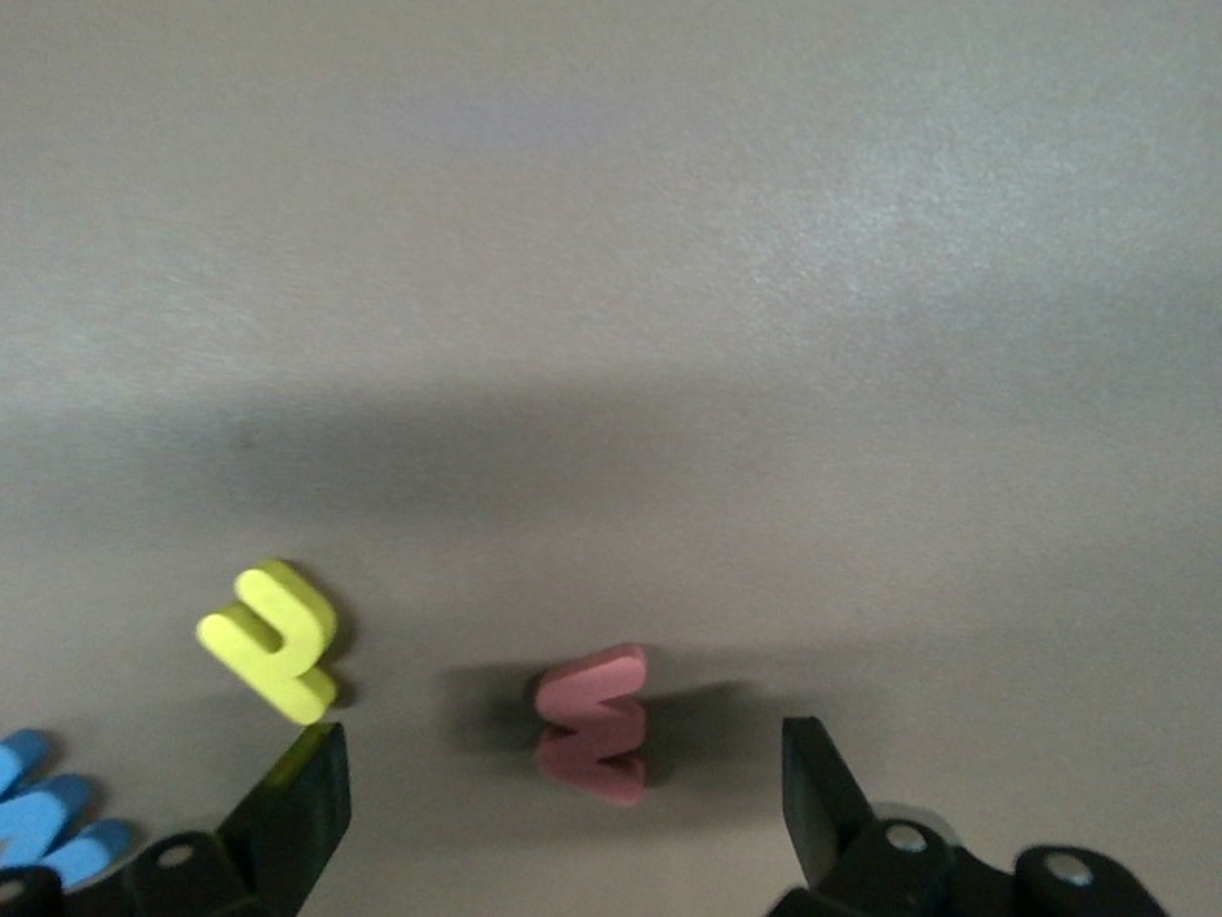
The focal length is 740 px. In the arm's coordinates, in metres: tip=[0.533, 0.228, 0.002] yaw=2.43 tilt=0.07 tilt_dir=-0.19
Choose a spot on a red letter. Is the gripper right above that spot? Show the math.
Red letter: pixel (594, 719)
Where the gripper would land: (566, 730)
Gap right in the image ≈ 0.006 m
Gap up in the image ≈ 0.004 m
Image right, in the arm's axes = (cos(yaw), sin(yaw)) = (cos(2.43), sin(2.43)) = (-0.757, 0.653)
Image up, in the arm's axes = (-sin(yaw), cos(yaw)) = (-0.653, -0.757)
Move = gap right * image right + gap up * image up = 0.006 * (-0.757, 0.653) + 0.004 * (-0.653, -0.757) = (-0.007, 0.001) m
New position = tip + move = (0.533, 0.228) + (-0.007, 0.001) = (0.526, 0.229) m
Length of the move = sqrt((-0.007)^2 + 0.001^2) = 0.007 m
Lined up (within 0.02 m)? 0.007 < 0.02, so yes
